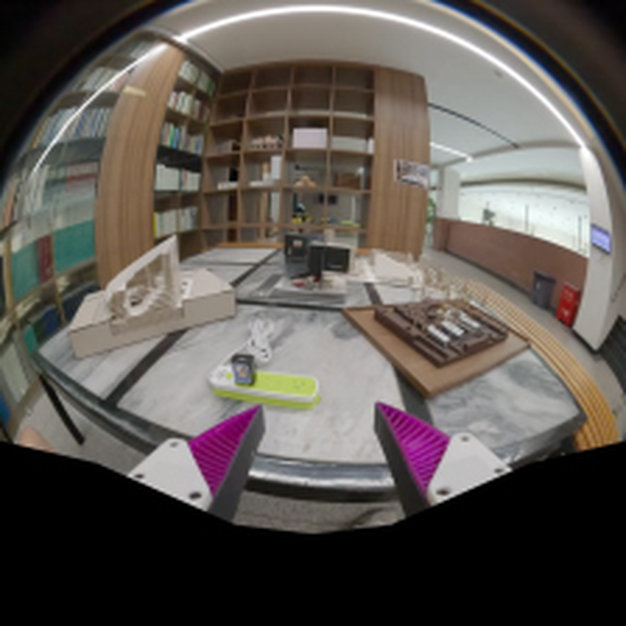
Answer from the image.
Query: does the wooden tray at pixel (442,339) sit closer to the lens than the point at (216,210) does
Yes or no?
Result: Yes
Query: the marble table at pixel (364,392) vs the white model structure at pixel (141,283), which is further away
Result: white model structure
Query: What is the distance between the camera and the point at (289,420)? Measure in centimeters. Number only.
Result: 38
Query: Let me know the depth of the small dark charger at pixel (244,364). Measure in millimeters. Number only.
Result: 394
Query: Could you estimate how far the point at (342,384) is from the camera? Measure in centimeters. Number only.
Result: 47
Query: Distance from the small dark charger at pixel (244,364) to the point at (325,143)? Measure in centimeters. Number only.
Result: 309
